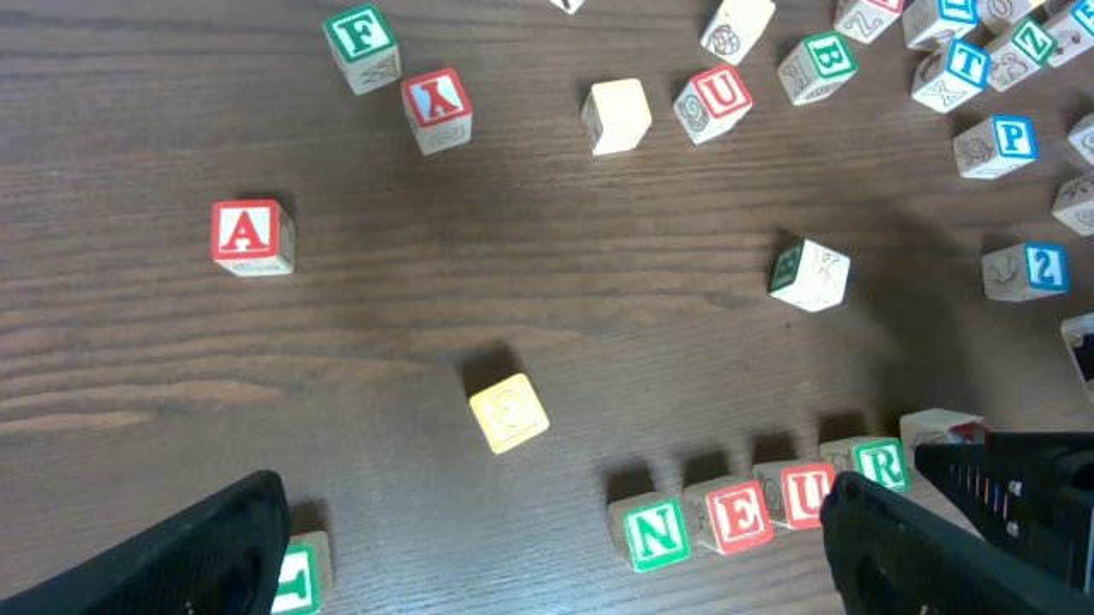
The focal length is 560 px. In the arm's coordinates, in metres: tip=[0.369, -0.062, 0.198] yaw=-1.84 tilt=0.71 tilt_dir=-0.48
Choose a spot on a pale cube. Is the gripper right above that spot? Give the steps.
Pale cube: at (814, 267)
Where the gripper would land: (478, 462)
Offset right in the picture ≈ 0.184 m
Offset up in the picture ≈ 0.109 m
Picture right, in the arm's axes = (cos(yaw), sin(yaw)) = (cos(-1.84), sin(-1.84)) = (-0.266, -0.964)
Picture up, in the arm's axes = (-sin(yaw), cos(yaw)) = (0.964, -0.266)
Move = offset right · picture right + offset up · picture up = 0.184 · (-0.266, -0.964) + 0.109 · (0.964, -0.266) = (0.056, -0.206) m
New position = tip + move = (0.369, -0.062) + (0.056, -0.206) = (0.425, -0.268) m
Distance to move = √(0.056² + (-0.206)²) = 0.213 m
Lined up (within 0.02 m)? 0.213 ≥ 0.02, so no
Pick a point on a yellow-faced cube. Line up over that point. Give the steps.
Yellow-faced cube: at (510, 415)
Where the gripper would land: (478, 462)
Offset right in the picture ≈ 0.013 m
Offset up in the picture ≈ 0.023 m
Picture right, in the arm's axes = (cos(yaw), sin(yaw)) = (cos(-1.84), sin(-1.84)) = (-0.266, -0.964)
Picture up, in the arm's axes = (-sin(yaw), cos(yaw)) = (0.964, -0.266)
Move = offset right · picture right + offset up · picture up = 0.013 · (-0.266, -0.964) + 0.023 · (0.964, -0.266) = (0.019, -0.019) m
New position = tip + move = (0.369, -0.062) + (0.019, -0.019) = (0.388, -0.081) m
Distance to move = √(0.019² + (-0.019)²) = 0.027 m
Lined up before moving (within 0.02 m)? 0.027 ≥ 0.02, so no
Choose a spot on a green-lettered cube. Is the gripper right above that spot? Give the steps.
Green-lettered cube: at (359, 31)
Where the gripper would land: (478, 462)
Offset right in the picture ≈ -0.075 m
Offset up in the picture ≈ 0.225 m
Picture right, in the arm's axes = (cos(yaw), sin(yaw)) = (cos(-1.84), sin(-1.84)) = (-0.266, -0.964)
Picture up, in the arm's axes = (-sin(yaw), cos(yaw)) = (0.964, -0.266)
Move = offset right · picture right + offset up · picture up = -0.075 · (-0.266, -0.964) + 0.225 · (0.964, -0.266) = (0.237, 0.012) m
New position = tip + move = (0.369, -0.062) + (0.237, 0.012) = (0.606, -0.050) m
Distance to move = √(0.237² + 0.012²) = 0.237 m
Lined up (within 0.02 m)? 0.237 ≥ 0.02, so no
